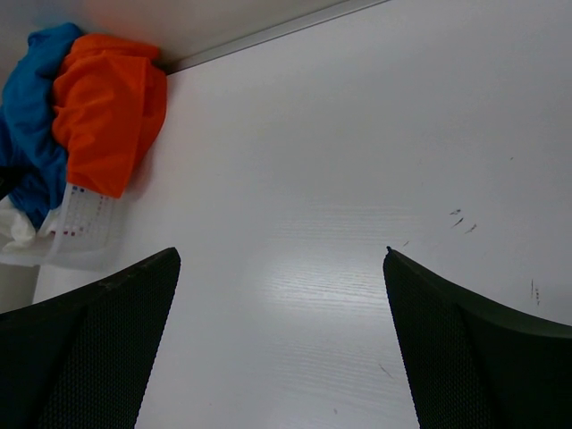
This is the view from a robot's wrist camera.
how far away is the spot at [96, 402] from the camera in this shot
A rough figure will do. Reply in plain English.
The spot at [96, 402] sits about 9 centimeters away.

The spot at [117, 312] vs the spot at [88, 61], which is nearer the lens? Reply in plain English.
The spot at [117, 312] sits closer.

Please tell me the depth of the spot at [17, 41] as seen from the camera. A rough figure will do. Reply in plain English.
The spot at [17, 41] sits about 64 centimeters away.

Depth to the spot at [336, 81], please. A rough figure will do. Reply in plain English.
Approximately 46 centimeters.

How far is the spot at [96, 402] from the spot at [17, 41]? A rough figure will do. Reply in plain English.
Around 80 centimeters.

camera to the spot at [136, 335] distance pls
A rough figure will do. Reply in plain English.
11 centimeters, roughly.

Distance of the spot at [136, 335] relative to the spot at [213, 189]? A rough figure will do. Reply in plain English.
Roughly 43 centimeters.

